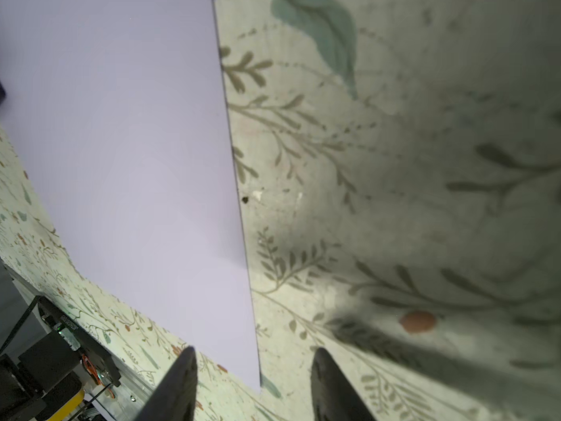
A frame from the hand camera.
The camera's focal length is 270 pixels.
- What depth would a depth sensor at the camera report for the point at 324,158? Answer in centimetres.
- About 7.3 cm.
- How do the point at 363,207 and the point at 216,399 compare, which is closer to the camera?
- The point at 363,207.
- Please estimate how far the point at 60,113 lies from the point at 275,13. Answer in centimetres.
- About 12.4 cm.
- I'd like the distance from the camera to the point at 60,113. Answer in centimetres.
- About 12.3 cm.
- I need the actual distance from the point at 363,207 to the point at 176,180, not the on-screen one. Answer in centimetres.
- About 7.3 cm.
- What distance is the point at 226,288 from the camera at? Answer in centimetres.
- About 12.3 cm.
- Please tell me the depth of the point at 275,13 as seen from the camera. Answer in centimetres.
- About 6.2 cm.
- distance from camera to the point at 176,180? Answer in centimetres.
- About 10.5 cm.
